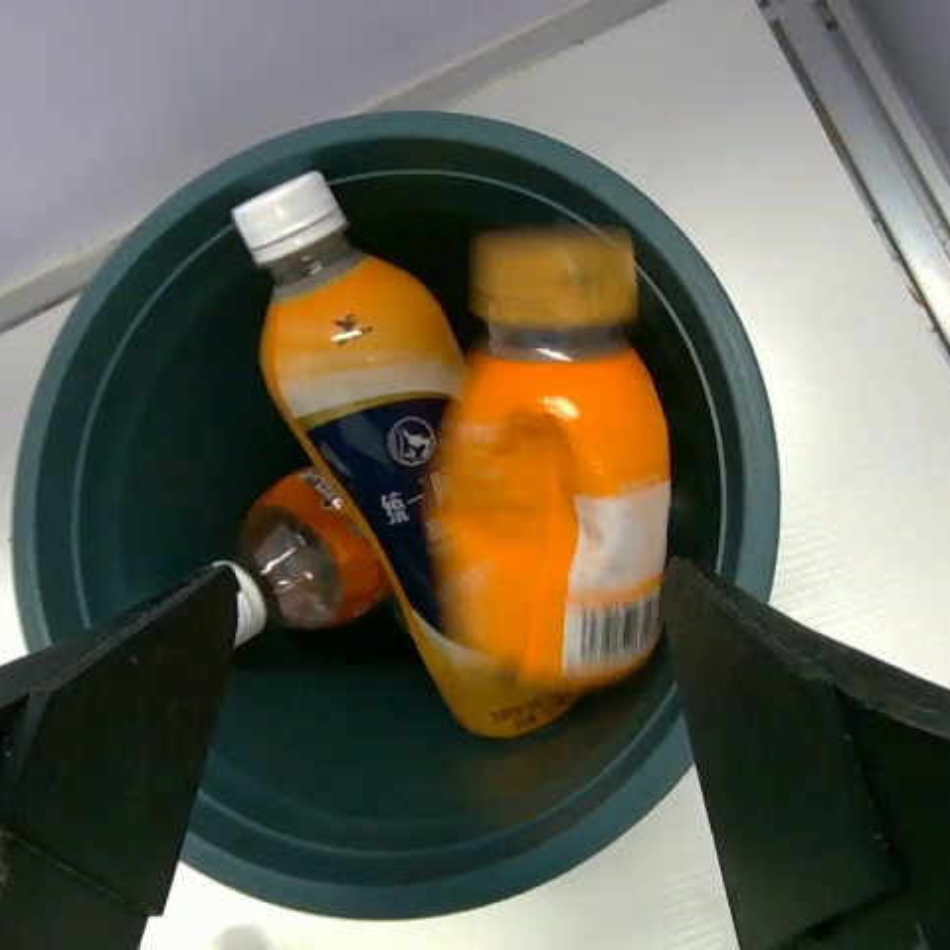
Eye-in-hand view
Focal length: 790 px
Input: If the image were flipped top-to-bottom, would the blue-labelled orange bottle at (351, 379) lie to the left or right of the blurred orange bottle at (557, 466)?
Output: Left.
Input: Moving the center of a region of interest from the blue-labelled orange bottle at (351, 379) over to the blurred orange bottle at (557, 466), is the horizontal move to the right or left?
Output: Right.
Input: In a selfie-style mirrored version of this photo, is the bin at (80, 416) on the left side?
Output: No.
